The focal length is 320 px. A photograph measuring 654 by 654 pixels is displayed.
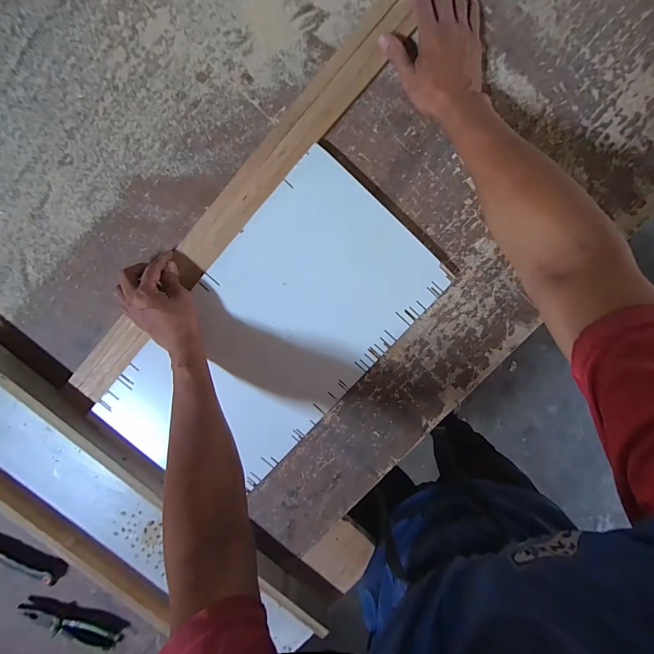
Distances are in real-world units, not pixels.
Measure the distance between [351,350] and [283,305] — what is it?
11.9 centimetres

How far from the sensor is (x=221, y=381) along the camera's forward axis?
1.570ft

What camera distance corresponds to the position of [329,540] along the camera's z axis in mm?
545

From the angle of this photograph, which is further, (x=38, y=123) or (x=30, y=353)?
(x=30, y=353)

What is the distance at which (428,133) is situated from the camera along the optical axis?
0.45 metres

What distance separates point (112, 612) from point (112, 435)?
33.2cm

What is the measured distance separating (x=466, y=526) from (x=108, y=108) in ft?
2.46

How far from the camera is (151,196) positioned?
464mm

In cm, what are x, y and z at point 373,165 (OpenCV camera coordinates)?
(6.5, -22.8, 45.9)

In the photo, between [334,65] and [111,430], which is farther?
[111,430]

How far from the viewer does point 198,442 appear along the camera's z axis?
341 mm

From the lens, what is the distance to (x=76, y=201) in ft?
1.51

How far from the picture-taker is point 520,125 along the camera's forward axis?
45.0 centimetres

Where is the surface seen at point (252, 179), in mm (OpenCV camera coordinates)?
(-106, -206, 452)

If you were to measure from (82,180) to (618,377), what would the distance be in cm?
64.3

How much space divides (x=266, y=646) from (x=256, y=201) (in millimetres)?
471

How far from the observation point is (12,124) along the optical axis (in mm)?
445

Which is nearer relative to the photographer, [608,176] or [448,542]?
[448,542]

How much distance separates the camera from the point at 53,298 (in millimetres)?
484

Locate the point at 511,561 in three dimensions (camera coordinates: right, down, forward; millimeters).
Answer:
(136, 174, 241)

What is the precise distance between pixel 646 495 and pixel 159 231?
567mm
